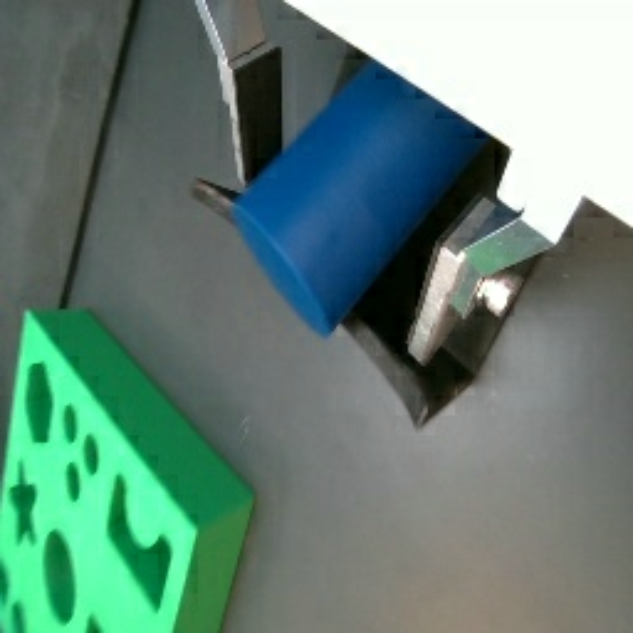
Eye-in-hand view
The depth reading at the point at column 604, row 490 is 5.9 inches.
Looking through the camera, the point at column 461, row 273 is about 4.2 inches away.
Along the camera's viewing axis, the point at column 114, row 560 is 9.9 inches out.
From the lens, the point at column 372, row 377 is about 8.1 inches away.
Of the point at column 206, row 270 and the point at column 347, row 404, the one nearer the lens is the point at column 347, row 404.
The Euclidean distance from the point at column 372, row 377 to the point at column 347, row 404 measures 0.7 inches.
